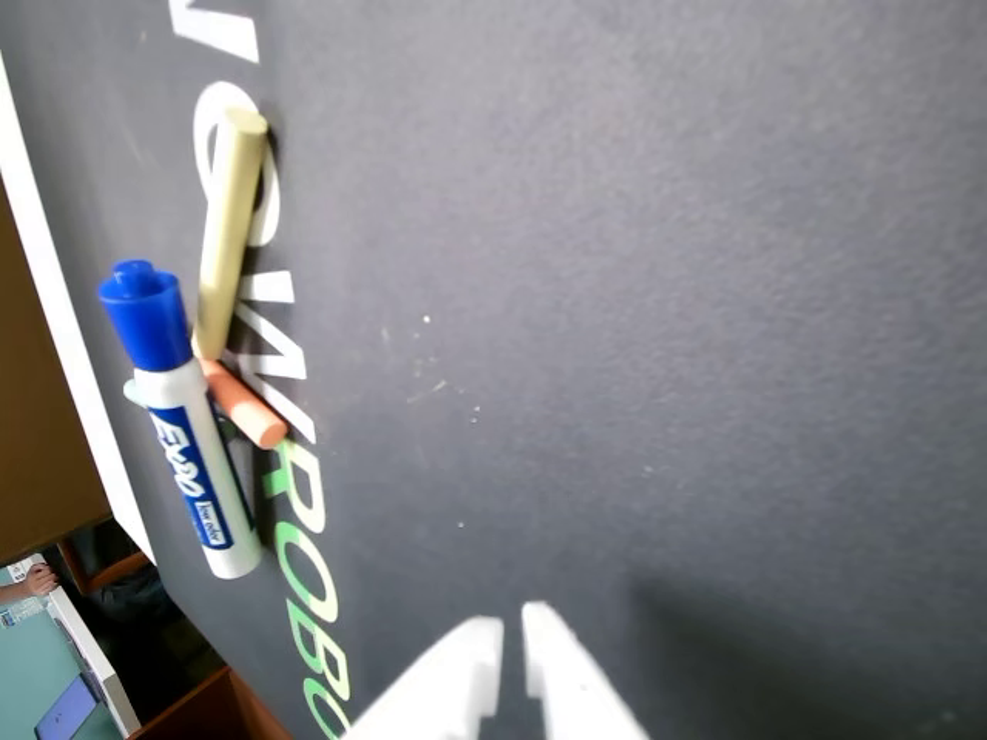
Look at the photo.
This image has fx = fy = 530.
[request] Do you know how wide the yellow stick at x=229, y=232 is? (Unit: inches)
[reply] 0.4 inches.
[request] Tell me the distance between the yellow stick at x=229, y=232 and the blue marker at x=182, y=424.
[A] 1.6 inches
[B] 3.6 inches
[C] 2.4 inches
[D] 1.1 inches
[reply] C
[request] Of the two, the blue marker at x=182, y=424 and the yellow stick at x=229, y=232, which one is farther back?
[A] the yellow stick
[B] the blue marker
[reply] B
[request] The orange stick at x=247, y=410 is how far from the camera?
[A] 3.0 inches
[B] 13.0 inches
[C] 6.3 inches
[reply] C
